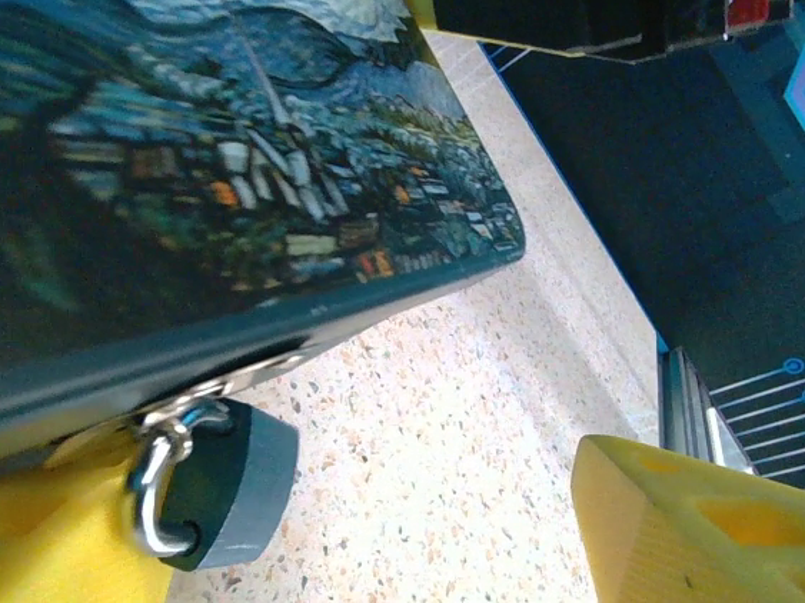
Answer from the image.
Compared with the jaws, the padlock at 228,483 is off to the left.
